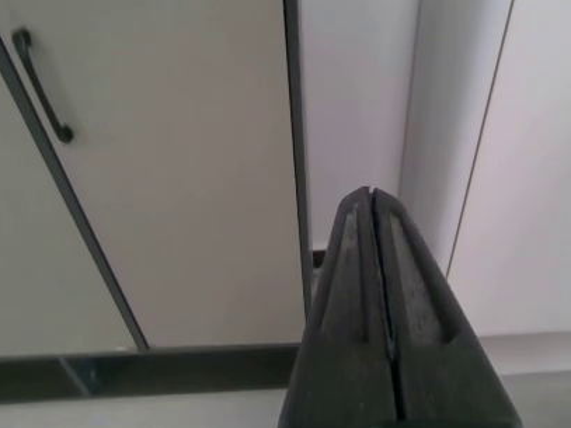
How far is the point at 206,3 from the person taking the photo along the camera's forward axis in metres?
0.37

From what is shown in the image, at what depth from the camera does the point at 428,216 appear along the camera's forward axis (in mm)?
564

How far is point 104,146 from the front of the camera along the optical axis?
457 mm

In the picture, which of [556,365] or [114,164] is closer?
[114,164]

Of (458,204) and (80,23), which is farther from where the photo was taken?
(458,204)

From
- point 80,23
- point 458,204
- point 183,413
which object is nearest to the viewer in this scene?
point 80,23

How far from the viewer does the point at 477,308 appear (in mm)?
633

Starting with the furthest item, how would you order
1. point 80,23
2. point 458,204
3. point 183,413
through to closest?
1. point 183,413
2. point 458,204
3. point 80,23

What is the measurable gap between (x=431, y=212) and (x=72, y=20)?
0.42m

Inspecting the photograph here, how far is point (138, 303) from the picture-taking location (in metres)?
0.61

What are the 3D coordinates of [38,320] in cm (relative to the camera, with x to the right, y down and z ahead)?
(-32.6, 14.2, 63.6)

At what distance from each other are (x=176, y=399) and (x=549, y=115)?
688mm

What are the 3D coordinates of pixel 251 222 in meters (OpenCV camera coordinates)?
(-0.036, 0.010, 0.516)

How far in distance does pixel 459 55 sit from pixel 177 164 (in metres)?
0.29

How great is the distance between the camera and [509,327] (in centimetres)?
67.1

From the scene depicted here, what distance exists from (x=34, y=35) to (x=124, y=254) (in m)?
0.25

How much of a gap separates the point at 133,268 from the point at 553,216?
20.00 inches

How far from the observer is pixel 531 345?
2.529 feet

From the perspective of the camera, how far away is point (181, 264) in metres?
0.56

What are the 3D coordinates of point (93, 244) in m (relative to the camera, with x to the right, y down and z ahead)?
(-0.216, 0.036, 0.541)

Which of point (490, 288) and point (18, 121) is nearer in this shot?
point (18, 121)

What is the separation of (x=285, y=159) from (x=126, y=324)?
13.64 inches

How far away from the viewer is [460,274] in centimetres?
57.9
